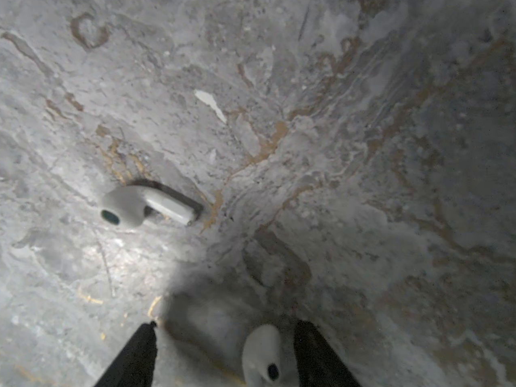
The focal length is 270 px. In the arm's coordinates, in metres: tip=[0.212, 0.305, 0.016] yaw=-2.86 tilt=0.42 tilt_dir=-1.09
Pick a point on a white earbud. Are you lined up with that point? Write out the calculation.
White earbud: at (260, 351)
Spot straight below the gripper: (225, 324)
Gap right in the image ~ 0.014 m
Gap up in the image ~ -0.010 m
Image right, in the arm's axes = (cos(yaw), sin(yaw)) = (cos(-2.86), sin(-2.86)) = (-0.961, -0.278)
Image up, in the arm's axes = (-sin(yaw), cos(yaw)) = (0.278, -0.961)
Move = gap right * image right + gap up * image up = 0.014 * (-0.961, -0.278) + (-0.010) * (0.278, -0.961) = (-0.016, 0.006) m
Goal = tip + move = (0.212, 0.305) + (-0.016, 0.006) = (0.196, 0.311) m
Length of the move = sqrt((-0.016)**2 + 0.006**2) = 0.017 m
Lined up (within 0.02 m)? 0.017 < 0.02, so yes
